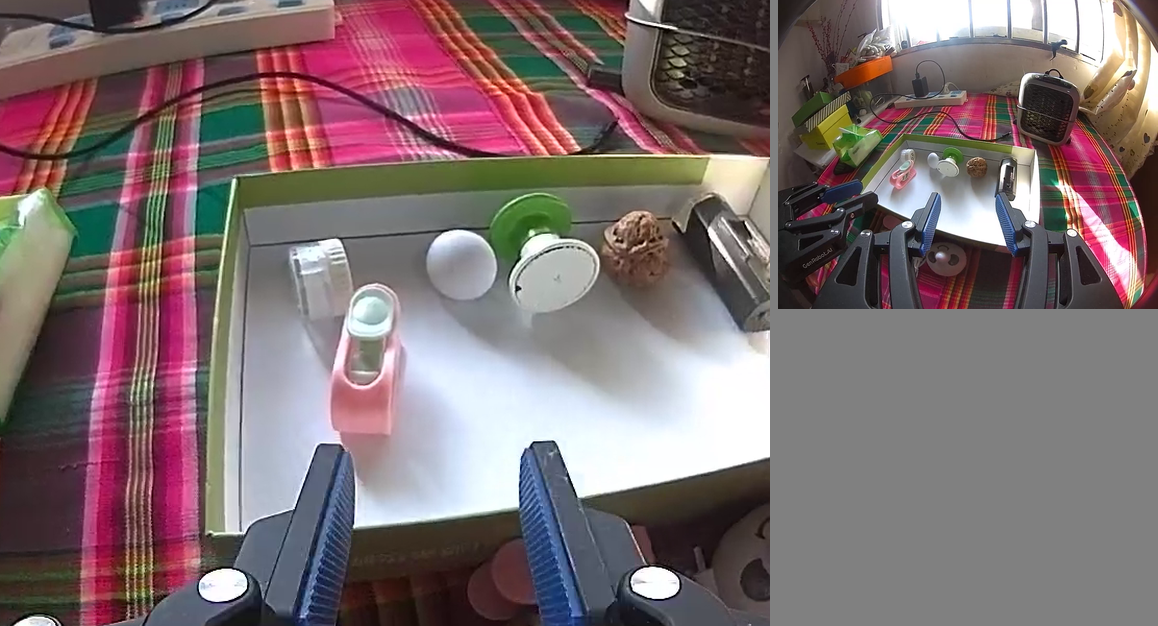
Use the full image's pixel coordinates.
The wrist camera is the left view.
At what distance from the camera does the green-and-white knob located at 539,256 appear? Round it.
21 centimetres

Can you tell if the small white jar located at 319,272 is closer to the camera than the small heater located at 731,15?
Yes

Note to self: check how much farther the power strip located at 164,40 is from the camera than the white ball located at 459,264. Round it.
16 centimetres

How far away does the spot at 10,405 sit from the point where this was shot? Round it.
19 centimetres

